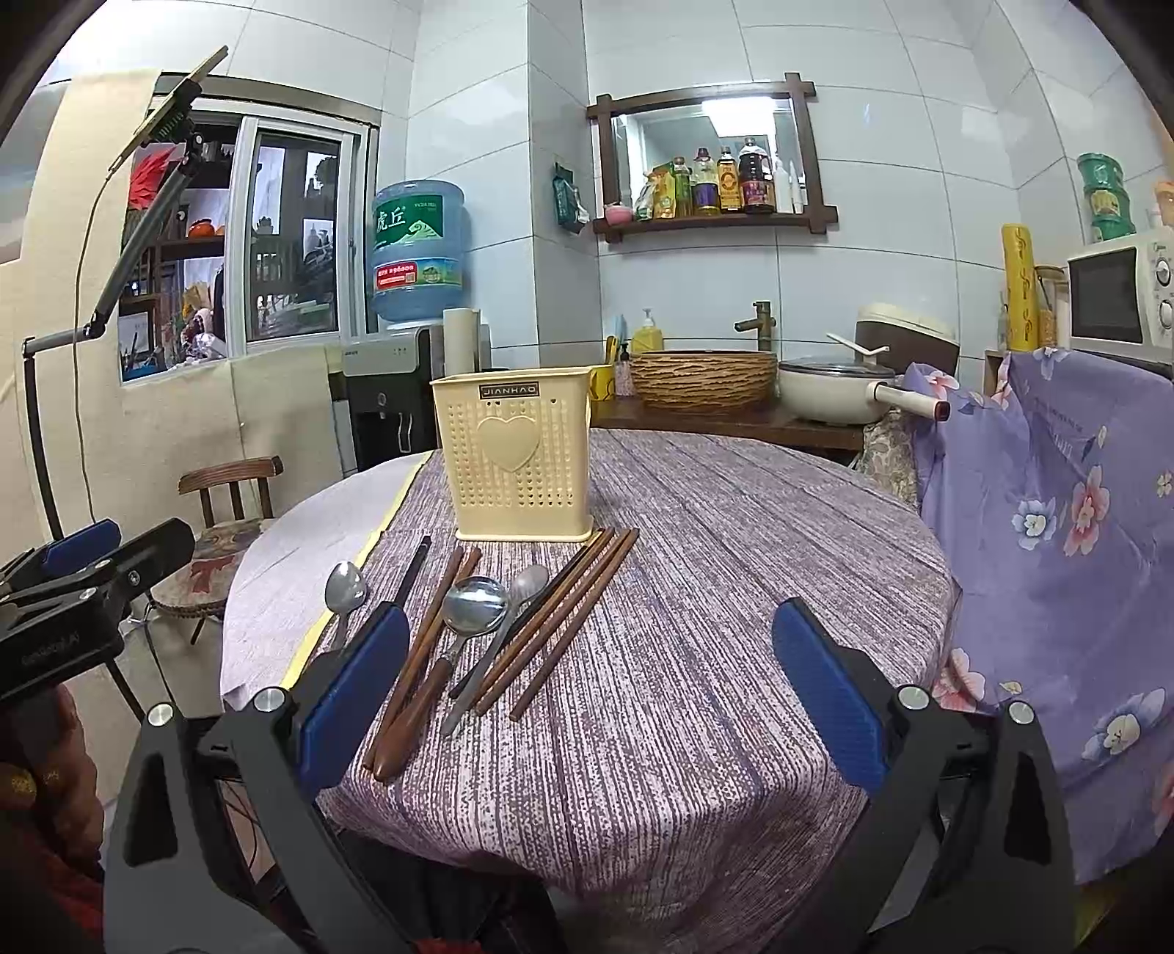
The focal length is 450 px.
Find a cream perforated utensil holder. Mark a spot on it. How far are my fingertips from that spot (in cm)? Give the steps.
Where the fingertips would meet: at (591, 598), depth ~ 12.9 cm
Cream perforated utensil holder: at (511, 428), depth ~ 38.4 cm
Ahead = object depth - fingertip depth = 38.4 - 12.9 = 25.5 cm
Right of the fingertips ~ -6.7 cm
Down from the fingertips ~ -7.5 cm
Straight-line distance = sqrt(ahead**2 + right**2 + down**2) = sqrt(25.5**2 + (-6.7)**2 + (-7.5)**2) = 27.4 cm
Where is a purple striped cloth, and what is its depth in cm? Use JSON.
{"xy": [666, 783], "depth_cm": 16.0}
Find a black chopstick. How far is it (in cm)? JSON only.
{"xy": [556, 581], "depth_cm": 33.4}
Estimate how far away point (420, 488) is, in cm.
58.4
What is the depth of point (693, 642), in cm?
26.2
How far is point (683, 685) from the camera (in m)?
0.22
